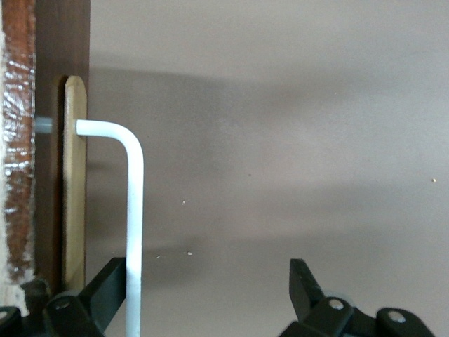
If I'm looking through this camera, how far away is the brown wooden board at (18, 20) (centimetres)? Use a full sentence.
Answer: The z-distance from the camera to the brown wooden board at (18, 20) is 9.7 cm.
